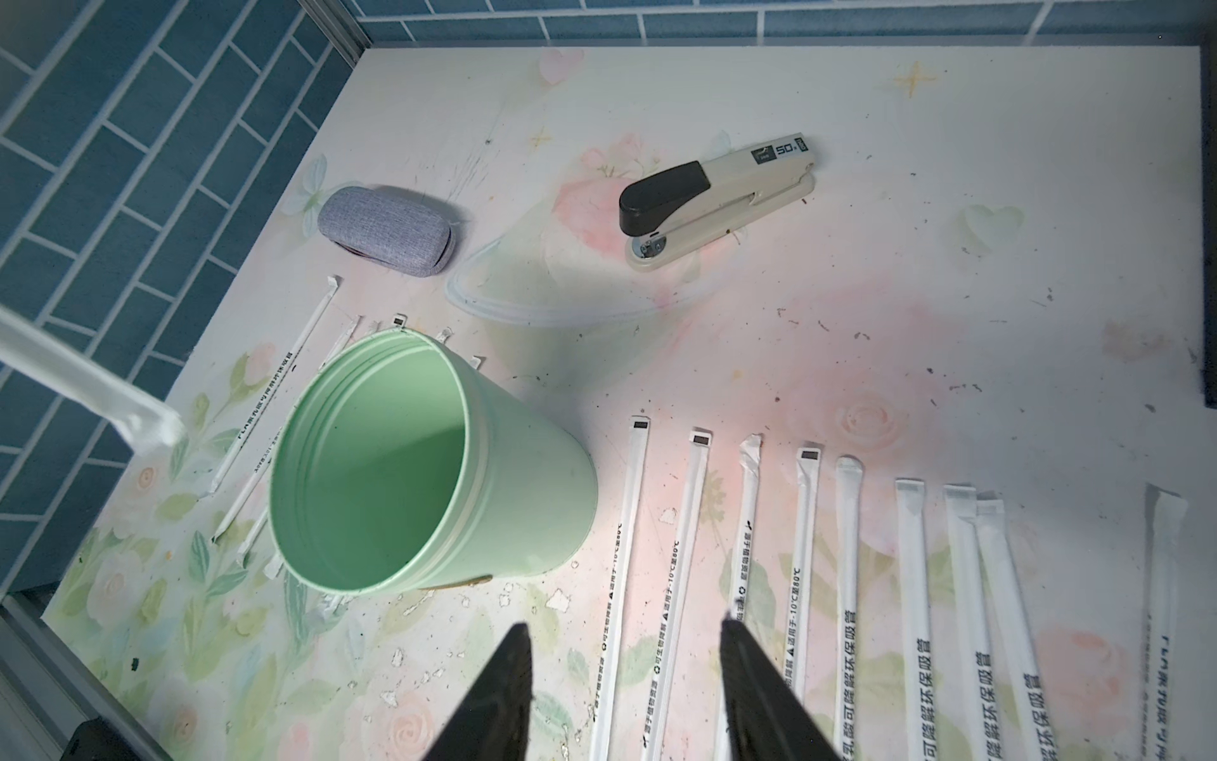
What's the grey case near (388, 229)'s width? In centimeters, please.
6.7 centimeters

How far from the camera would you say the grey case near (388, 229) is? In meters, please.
0.406 meters

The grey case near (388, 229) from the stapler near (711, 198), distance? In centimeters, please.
30.1 centimeters

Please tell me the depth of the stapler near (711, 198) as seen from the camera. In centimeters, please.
31.5 centimeters

